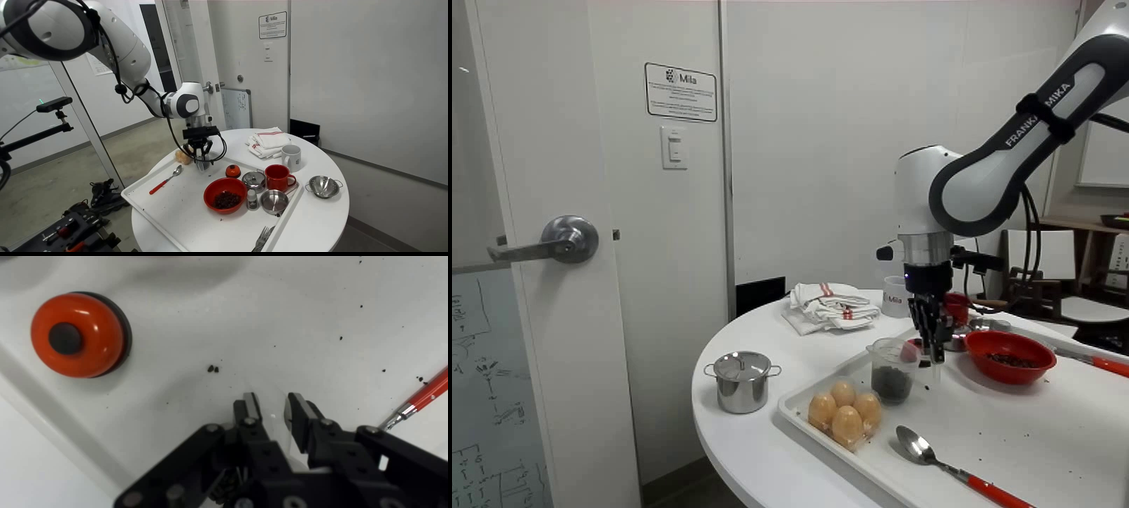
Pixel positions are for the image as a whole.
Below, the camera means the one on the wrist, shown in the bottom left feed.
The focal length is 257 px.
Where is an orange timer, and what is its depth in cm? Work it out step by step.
Location: (78, 334)
Opposite edges: (81, 292), (81, 377)
Apparent size = 377 - 292 = 85 px
Real size: about 6.5 cm
Depth = focal length * real size / apparent size = 257 * 6.5 / 85 = 19.7 cm
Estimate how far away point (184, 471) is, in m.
0.093
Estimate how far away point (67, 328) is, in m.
0.180
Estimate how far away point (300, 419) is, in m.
0.147
